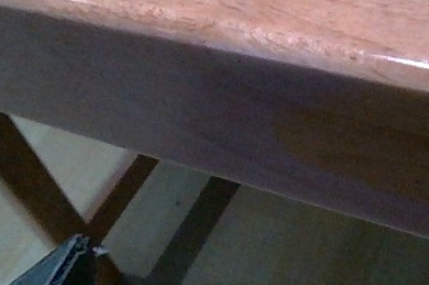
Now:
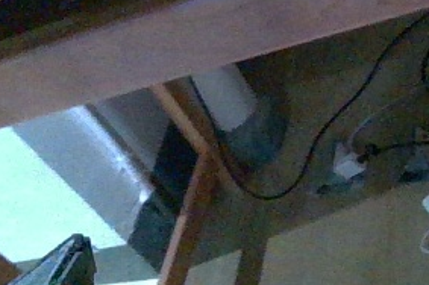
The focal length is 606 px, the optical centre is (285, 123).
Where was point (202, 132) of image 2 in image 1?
hidden
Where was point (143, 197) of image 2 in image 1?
hidden
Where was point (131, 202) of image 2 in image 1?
hidden
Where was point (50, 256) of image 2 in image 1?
on the gripper
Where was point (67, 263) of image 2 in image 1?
on the gripper
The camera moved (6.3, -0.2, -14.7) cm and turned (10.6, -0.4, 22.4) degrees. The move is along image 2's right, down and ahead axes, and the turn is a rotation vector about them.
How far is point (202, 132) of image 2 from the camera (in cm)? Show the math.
Same point in image 1: hidden, so can't triangulate
Depth by eye: about 129.3 cm
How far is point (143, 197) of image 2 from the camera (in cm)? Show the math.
Same point in image 1: hidden, so can't triangulate
Depth by eye: about 120.4 cm
